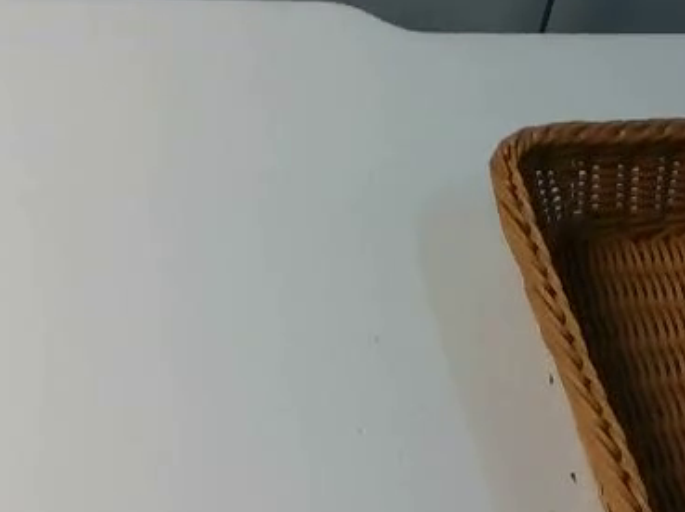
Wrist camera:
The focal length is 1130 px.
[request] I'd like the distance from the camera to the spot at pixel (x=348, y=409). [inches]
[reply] In camera coordinates, the spot at pixel (x=348, y=409) has a depth of 20.4 in.
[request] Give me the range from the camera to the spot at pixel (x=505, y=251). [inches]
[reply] As far as I can tell, the spot at pixel (x=505, y=251) is 23.5 in from the camera.
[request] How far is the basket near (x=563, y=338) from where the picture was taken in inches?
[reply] The camera sees the basket near (x=563, y=338) at a depth of 18.8 in.
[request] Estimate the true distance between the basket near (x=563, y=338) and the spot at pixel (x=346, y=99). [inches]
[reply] The 3D distance between the basket near (x=563, y=338) and the spot at pixel (x=346, y=99) comes to 9.8 in.
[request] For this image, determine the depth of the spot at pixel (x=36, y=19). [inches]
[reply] The spot at pixel (x=36, y=19) is at a depth of 27.2 in.
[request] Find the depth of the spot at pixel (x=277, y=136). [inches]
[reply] From where the picture was taken, the spot at pixel (x=277, y=136) is about 25.3 in away.
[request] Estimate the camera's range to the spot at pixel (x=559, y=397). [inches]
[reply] The spot at pixel (x=559, y=397) lies at roughly 21.0 in from the camera.
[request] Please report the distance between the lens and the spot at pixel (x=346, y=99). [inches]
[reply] The distance from the camera to the spot at pixel (x=346, y=99) is 26.4 in.
